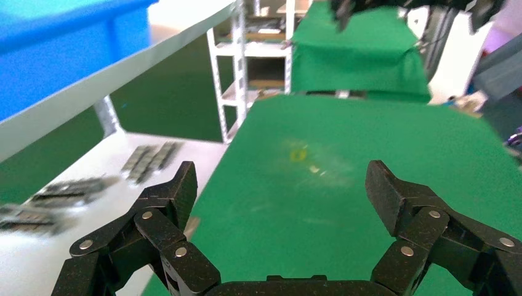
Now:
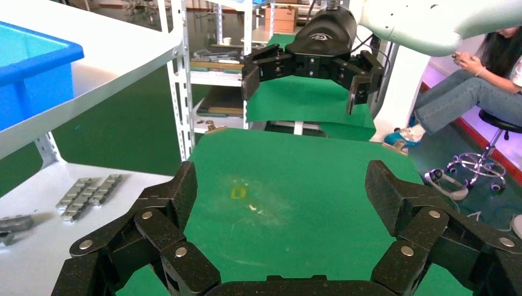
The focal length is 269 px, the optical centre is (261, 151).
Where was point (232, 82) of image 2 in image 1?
[274, 52]
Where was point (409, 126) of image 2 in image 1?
[467, 93]
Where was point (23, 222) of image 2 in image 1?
[95, 184]
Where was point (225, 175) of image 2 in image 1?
[282, 138]
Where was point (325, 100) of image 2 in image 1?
[375, 66]
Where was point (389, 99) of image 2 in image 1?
[444, 65]
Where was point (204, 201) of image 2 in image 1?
[263, 163]
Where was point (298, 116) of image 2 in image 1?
[344, 84]
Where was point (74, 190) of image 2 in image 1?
[134, 156]
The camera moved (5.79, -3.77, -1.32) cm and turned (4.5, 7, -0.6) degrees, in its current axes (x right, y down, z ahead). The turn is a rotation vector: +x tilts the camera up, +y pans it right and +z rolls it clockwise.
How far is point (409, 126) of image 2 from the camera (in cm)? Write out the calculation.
Same point in image 1: (467, 93)
Lens distortion: small
With the camera's turn undone = (467, 93) rotated by (-4.5, -7, 0.6) degrees = (417, 120)
Parallax in x = 417 - 409 = 8 px, too small to triangulate
Estimated depth ≈ 219.9 cm
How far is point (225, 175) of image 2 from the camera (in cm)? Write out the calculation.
Same point in image 1: (282, 138)
Lens distortion: small
With the camera's turn undone = (282, 138) rotated by (-4.5, -7, 0.6) degrees = (249, 159)
Parallax in x = 249 - 225 = 24 px
Pixels from centre = 249 - 261 = -12 px
Depth = (focal length × move right - pixels from centre × move ahead) / parallax = (269 × 5.79 - (-12) × (-1.32)) / 24 = (1557.51 - 15.84) / 24 = 1541.67 / 24 = 64.2 cm
